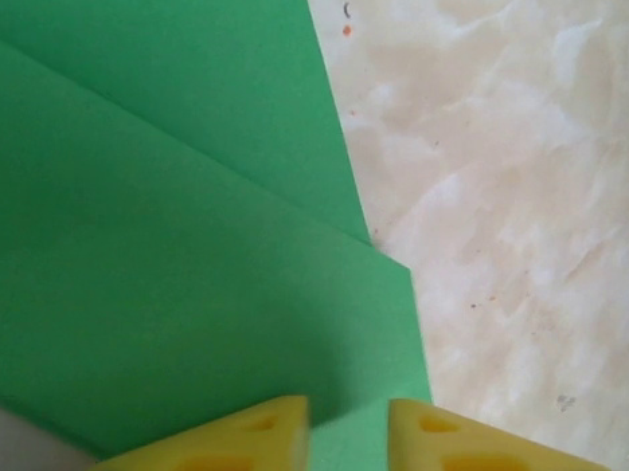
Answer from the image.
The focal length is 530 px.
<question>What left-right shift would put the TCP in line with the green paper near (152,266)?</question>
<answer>left by 1.1 inches</answer>
